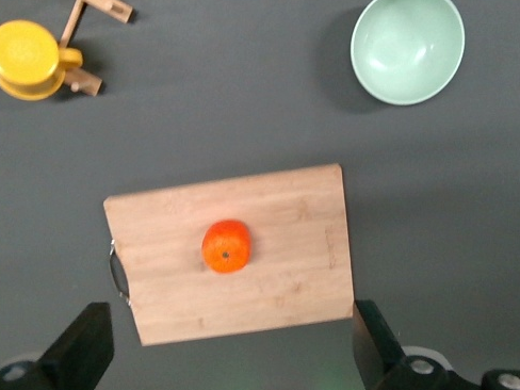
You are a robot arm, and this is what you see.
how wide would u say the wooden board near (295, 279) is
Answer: around 32.5 cm
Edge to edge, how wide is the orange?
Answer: around 6.4 cm
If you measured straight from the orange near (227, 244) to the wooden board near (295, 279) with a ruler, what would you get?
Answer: around 13.8 cm
